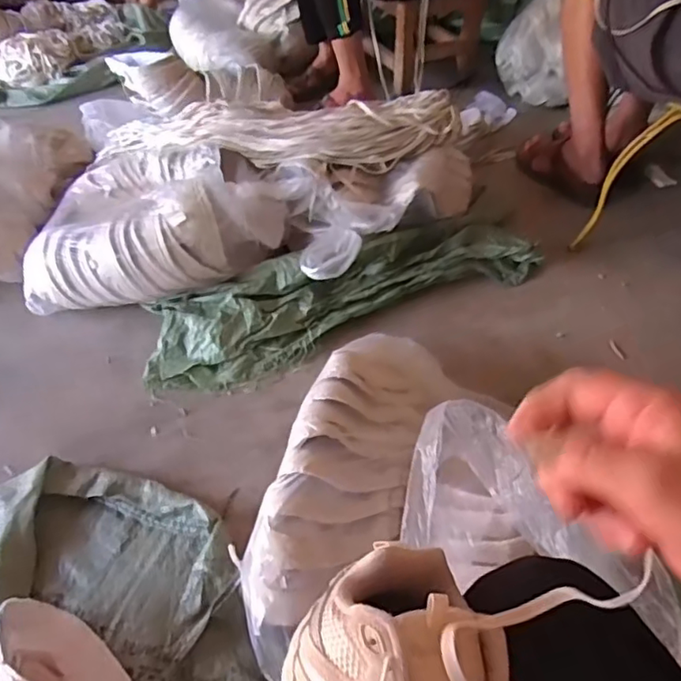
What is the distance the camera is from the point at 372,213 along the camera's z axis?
109.3cm

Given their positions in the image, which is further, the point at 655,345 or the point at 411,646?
the point at 655,345

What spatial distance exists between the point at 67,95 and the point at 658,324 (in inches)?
70.59

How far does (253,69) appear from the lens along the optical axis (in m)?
1.554

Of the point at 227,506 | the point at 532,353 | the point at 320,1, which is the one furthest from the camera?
the point at 320,1

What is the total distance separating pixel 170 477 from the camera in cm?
86.9

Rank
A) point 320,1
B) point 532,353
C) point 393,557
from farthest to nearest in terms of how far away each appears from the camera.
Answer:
point 320,1
point 532,353
point 393,557

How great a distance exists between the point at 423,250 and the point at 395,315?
0.166m

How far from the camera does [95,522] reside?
2.670 feet

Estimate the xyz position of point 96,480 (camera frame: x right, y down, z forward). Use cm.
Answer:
(-35.0, 20.1, 83.8)

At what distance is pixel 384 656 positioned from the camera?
302 millimetres

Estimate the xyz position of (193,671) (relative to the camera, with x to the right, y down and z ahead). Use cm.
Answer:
(-16.7, 37.7, 66.6)

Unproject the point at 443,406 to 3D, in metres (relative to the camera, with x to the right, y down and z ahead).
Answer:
(0.115, 0.074, 0.654)

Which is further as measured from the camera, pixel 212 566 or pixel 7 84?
pixel 7 84

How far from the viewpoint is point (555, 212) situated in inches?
51.76

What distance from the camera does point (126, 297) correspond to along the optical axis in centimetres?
105.1

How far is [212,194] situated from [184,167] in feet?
0.534

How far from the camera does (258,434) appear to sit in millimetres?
906

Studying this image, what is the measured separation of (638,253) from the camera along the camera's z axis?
1.186 meters

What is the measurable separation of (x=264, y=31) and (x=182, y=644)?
171.5cm

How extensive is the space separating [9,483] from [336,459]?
479mm

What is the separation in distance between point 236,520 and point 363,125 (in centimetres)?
78.1

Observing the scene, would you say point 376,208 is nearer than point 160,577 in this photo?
No
